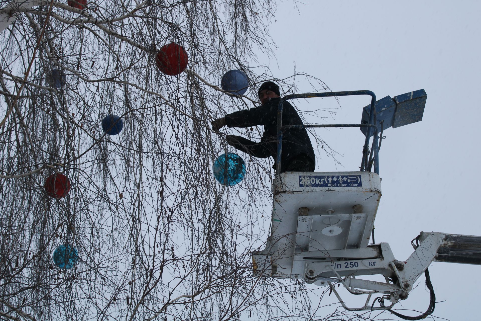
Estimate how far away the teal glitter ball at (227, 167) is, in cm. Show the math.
Opposite edges: (212, 169), (246, 169)
Real size ≈ 27.9 cm
Size in pixels = 246 - 212 = 34 px
Focal length ≈ 500 px
Distance = focal length × real size / size in pixels = 500 × 27.9 / 34 = 410.3 cm
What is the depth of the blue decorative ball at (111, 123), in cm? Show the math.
Opposite edges: (102, 124), (123, 124)
Real size ≈ 18.7 cm
Size in pixels = 123 - 102 = 21 px
Distance = focal length × real size / size in pixels = 500 × 18.7 / 21 = 445.2 cm
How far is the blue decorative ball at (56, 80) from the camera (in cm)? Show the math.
Opposite edges: (46, 79), (66, 79)
Real size ≈ 15.9 cm
Size in pixels = 66 - 46 = 20 px
Distance = focal length × real size / size in pixels = 500 × 15.9 / 20 = 397.5 cm
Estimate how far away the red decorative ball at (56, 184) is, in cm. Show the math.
Opposite edges: (44, 186), (70, 186)
Real size ≈ 20.1 cm
Size in pixels = 70 - 44 = 26 px
Distance = focal length × real size / size in pixels = 500 × 20.1 / 26 = 386.5 cm
